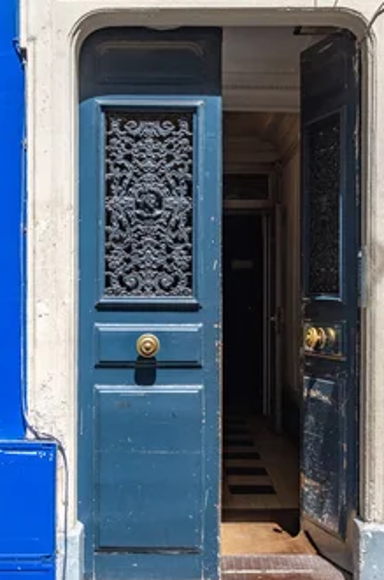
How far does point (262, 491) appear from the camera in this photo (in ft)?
21.3

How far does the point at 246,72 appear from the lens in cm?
634

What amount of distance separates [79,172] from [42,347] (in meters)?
0.97

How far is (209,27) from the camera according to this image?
466cm

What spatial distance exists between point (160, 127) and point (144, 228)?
1.89ft

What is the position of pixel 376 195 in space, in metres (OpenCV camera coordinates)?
(0.97, -0.50, 4.47)

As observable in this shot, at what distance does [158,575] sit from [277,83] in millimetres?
3666

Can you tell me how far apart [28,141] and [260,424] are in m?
5.53

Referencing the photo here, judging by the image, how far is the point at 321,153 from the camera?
5043mm

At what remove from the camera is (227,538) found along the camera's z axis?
17.7ft

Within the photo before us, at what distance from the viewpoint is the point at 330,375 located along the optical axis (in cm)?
497

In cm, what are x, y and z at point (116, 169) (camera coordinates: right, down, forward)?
(-42, -67, 471)

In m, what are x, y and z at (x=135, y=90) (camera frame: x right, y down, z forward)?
(-0.31, -1.11, 4.68)

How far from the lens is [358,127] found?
4.62 meters

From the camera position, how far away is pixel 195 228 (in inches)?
185

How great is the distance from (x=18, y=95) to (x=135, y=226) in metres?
0.94

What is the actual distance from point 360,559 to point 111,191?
236 cm

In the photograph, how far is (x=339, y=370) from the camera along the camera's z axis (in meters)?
4.88
